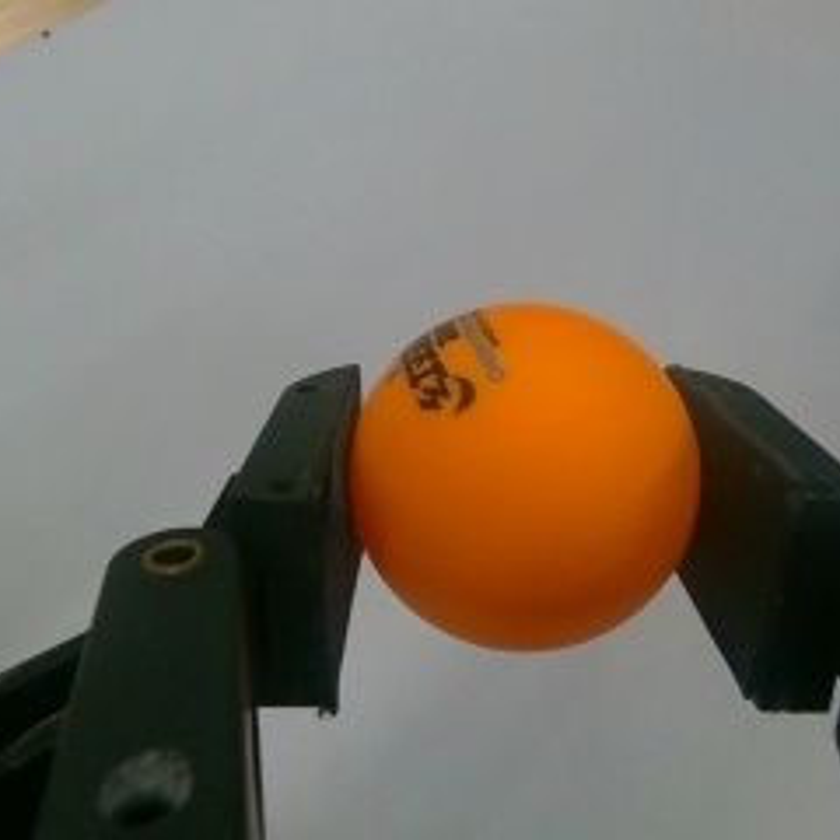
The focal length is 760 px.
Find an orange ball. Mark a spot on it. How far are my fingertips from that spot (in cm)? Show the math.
Where the fingertips would meet: at (502, 433), depth ≈ 11.2 cm
Orange ball: at (523, 446), depth ≈ 8.1 cm
Ahead = object depth − fingertip depth = 8.1 − 11.2 = -3.1 cm
Right of the fingertips ≈ 0.0 cm
Down from the fingertips ≈ 0.1 cm
Straight-line distance = √(ahead² + right² + down²) = √((-3.1)² + 0.0² + 0.1²) = 3.1 cm
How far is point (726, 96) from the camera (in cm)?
33.9
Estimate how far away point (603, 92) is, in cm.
32.7
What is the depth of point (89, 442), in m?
0.230
